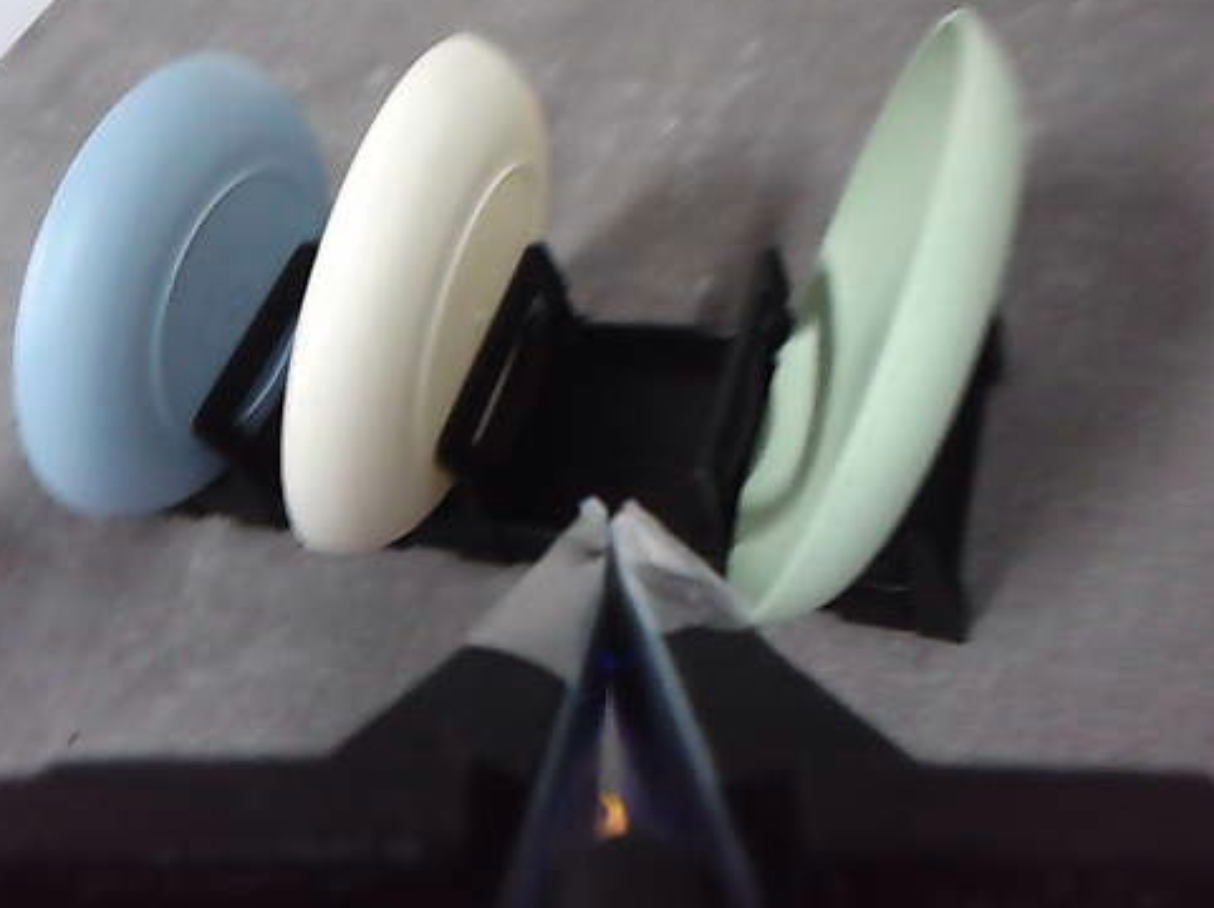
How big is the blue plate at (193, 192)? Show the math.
Real size ≈ 18.3 cm
Opposite edges: (64, 502), (250, 66)
Size in pixels = √((250 − 64)² + (502 − 66)²) = 474 px
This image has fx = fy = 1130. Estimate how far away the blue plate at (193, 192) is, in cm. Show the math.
Distance from the camera = focal length × real size ÷ size in pixels = 1130 × 18.3 ÷ 474 = 43.6 cm
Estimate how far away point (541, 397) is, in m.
0.49
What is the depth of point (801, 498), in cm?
41.1
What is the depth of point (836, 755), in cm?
8.0
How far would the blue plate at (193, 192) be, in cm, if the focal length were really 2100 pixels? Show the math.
Distance from the camera = focal length × real size ÷ size in pixels = 2100 × 18.3 ÷ 474 = 81.1 cm
